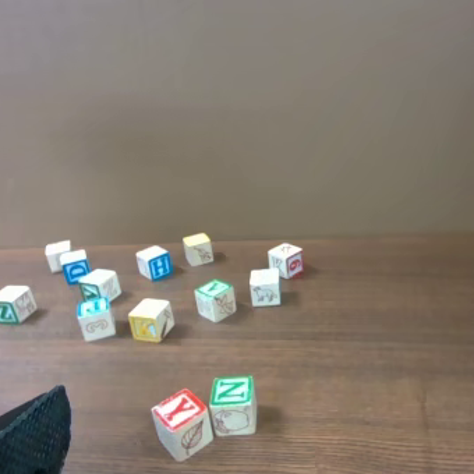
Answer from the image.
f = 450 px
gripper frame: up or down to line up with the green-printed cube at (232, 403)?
Down.
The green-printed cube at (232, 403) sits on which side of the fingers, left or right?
Left.
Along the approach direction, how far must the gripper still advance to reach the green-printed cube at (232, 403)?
Approximately 17.5 centimeters.
